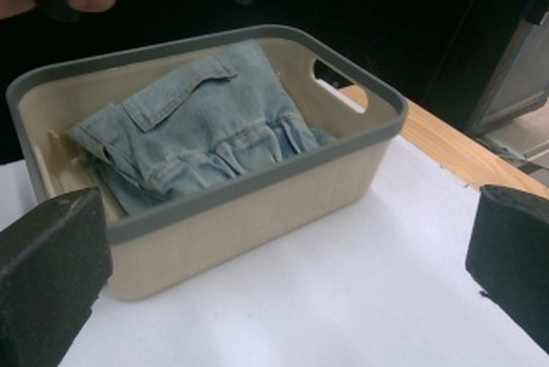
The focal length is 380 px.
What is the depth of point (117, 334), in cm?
24.7
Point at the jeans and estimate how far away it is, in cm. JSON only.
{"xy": [209, 126], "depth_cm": 29.5}
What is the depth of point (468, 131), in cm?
146.6
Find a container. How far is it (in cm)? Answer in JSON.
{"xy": [171, 240], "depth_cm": 22.9}
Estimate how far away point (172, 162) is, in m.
0.266
